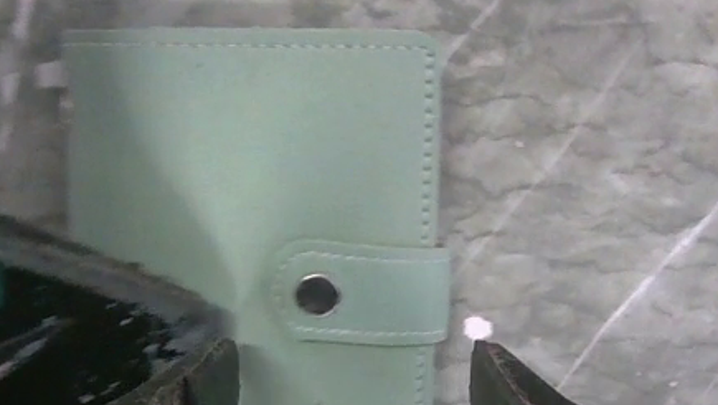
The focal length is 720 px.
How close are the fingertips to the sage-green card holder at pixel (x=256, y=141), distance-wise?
Around 2.0 inches.
